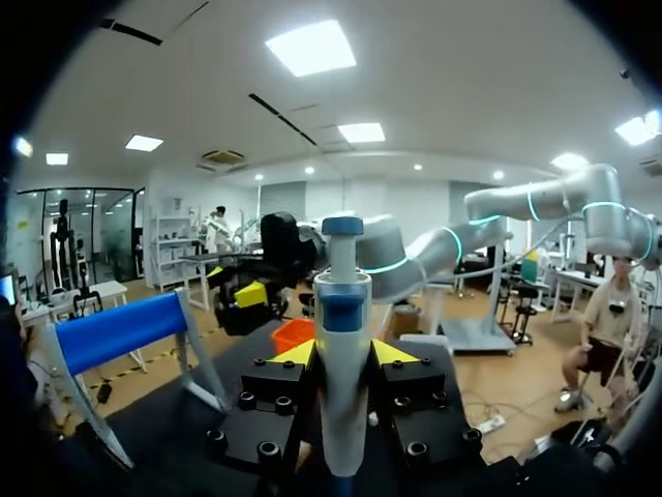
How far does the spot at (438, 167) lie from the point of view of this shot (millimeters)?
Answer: 3863 mm or so.
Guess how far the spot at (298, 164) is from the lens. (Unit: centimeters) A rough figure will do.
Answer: Around 411 cm.
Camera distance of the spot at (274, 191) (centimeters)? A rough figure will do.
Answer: That's 598 cm.
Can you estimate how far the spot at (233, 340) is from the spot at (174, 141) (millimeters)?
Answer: approx 3037 mm
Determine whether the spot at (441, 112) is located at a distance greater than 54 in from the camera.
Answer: Yes.
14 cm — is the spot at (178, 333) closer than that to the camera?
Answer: No.
